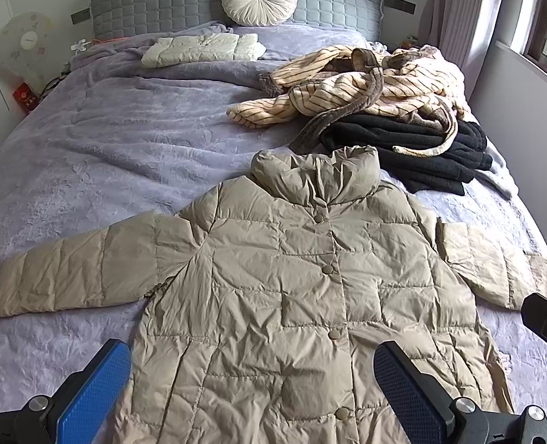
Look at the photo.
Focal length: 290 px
Estimate the camera's range to the folded white jacket at pixel 200,49.
[A] 18 inches
[B] 37 inches
[C] 8 inches
B
depth check: the lavender bedspread at pixel 82,163 beyond the beige quilted puffer jacket at pixel 295,314?
[A] No
[B] Yes
B
How far apart, point to point, are the striped cream robe at pixel 362,80 and the folded white jacket at pixel 200,49?
[A] 27 inches
[B] 16 inches
A
Not the pixel distance, the real one: how far is the beige quilted puffer jacket at pixel 295,314 from the lavender bedspread at pixel 82,163?
[A] 17 inches
[B] 12 inches
[C] 36 inches
[D] 25 inches
D
Need the farther of the striped cream robe at pixel 362,80 and point 90,419 from the camera.
[A] point 90,419
[B] the striped cream robe at pixel 362,80
B
camera to point 78,97 longer than camera to the black folded garment at pixel 420,169?
[A] Yes
[B] No
A
Compare point 294,295 with point 244,424: which one is closer to the camera?
[A] point 294,295
[B] point 244,424
B
Which would the camera see as farther away: point 432,216 or point 382,403?
[A] point 382,403
[B] point 432,216
B
